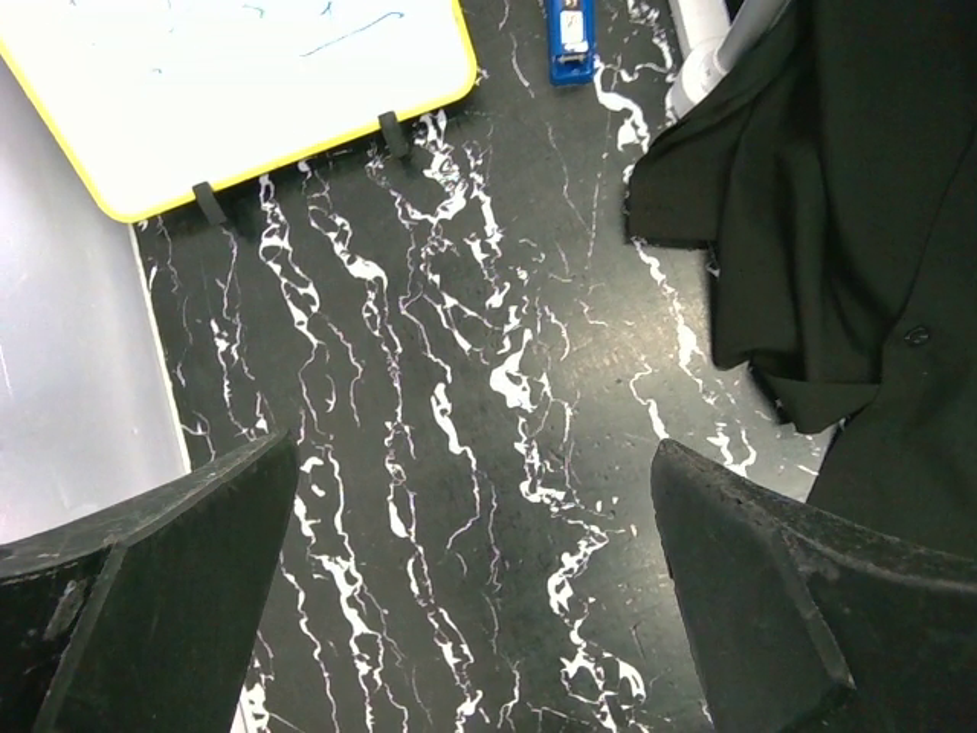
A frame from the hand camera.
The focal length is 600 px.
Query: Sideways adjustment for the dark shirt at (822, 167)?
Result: Probably 21.0 centimeters to the right.
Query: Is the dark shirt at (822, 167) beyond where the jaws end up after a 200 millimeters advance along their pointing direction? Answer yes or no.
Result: Yes.
